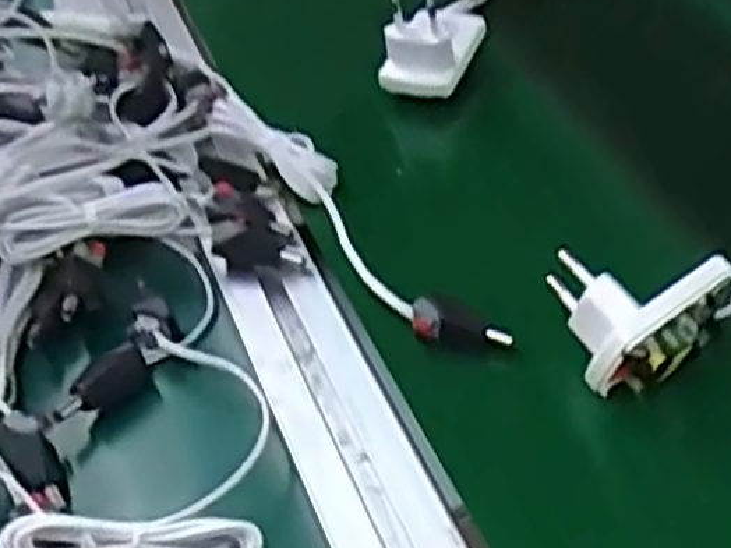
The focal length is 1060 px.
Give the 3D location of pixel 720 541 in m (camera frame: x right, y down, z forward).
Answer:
(0.134, 0.101, 0.391)

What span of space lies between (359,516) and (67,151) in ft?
0.744

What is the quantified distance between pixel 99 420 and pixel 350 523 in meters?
0.113

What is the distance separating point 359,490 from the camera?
1.213 feet

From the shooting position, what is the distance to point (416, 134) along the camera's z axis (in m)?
0.531

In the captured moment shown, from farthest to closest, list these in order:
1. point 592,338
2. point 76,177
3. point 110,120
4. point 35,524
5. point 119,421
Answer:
point 110,120
point 76,177
point 119,421
point 592,338
point 35,524

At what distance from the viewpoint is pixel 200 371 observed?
410mm

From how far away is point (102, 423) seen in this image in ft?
1.345

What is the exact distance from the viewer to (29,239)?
44.0 cm

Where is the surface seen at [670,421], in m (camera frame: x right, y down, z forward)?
(0.113, 0.055, 0.387)

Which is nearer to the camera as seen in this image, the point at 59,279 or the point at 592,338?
the point at 592,338

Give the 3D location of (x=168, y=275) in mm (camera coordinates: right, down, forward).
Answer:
(-85, 1, 466)

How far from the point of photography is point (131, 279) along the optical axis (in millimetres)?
449

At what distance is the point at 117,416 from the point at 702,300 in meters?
0.225

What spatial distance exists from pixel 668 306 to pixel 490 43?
9.41 inches

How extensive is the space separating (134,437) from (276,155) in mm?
154

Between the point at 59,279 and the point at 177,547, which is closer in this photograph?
the point at 177,547

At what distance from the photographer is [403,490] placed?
1.197 ft

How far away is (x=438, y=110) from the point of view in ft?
1.753

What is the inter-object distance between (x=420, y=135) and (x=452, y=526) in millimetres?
239

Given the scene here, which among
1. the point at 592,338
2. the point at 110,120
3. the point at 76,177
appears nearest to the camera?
the point at 592,338

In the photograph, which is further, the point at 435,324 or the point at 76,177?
the point at 76,177

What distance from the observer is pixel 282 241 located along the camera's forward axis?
46.0cm
